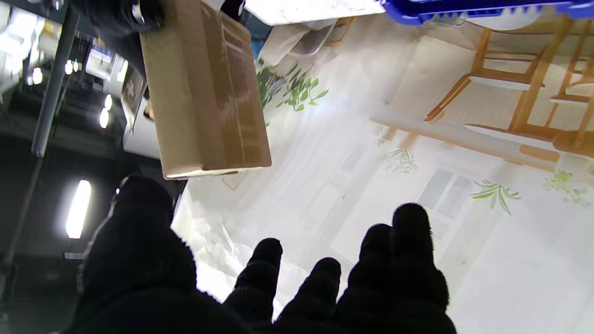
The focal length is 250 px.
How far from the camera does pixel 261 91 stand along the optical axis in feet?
3.14

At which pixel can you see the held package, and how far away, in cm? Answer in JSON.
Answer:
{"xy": [204, 88], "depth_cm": 18.2}

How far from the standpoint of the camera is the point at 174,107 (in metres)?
0.18

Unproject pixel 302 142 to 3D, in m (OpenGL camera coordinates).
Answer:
(0.036, 0.111, -0.801)

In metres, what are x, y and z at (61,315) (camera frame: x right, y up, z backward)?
(-2.320, -1.390, -2.513)

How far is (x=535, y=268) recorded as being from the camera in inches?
17.32

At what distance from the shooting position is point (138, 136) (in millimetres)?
3529

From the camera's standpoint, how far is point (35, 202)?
2755mm

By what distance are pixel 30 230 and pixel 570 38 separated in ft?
12.87

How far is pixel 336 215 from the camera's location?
66.3cm

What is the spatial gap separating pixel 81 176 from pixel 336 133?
387.9 centimetres

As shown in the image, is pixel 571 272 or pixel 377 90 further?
pixel 377 90

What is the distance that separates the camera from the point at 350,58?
0.74 m

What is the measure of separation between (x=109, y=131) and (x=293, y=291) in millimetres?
4311

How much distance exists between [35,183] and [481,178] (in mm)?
4097

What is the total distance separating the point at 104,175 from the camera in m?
3.54

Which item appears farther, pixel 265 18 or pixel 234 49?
pixel 265 18

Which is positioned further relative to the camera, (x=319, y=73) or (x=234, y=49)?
(x=319, y=73)
